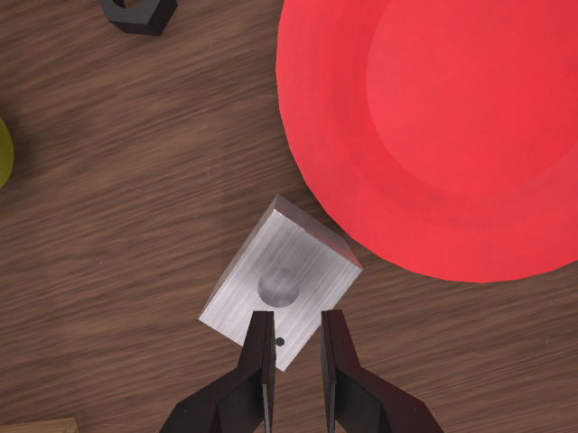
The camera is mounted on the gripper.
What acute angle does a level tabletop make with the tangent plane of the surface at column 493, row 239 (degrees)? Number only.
17

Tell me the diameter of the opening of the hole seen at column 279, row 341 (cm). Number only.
0.4

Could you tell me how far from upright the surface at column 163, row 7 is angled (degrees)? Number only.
0

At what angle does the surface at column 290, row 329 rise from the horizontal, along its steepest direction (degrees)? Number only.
0

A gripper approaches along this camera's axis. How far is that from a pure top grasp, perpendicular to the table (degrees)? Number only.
11

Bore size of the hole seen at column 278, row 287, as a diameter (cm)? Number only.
1.9

